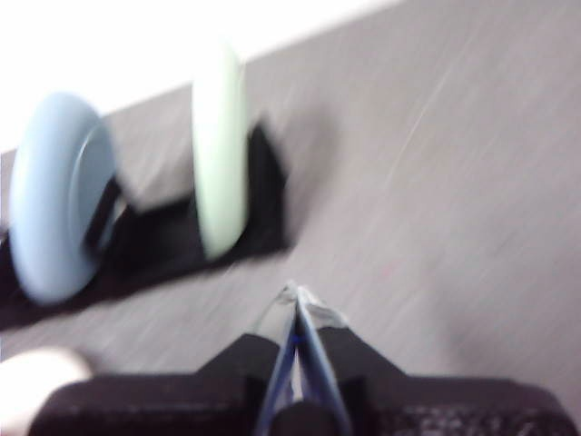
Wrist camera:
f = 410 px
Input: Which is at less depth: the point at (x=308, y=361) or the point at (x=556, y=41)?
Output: The point at (x=308, y=361)
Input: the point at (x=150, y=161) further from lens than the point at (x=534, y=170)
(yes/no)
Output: Yes
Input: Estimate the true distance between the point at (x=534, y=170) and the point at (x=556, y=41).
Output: 213 mm
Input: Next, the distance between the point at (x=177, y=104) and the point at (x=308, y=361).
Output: 679 mm
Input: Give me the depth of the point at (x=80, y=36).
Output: 709 mm
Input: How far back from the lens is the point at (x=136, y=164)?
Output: 618 mm
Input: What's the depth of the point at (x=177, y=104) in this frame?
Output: 708 mm
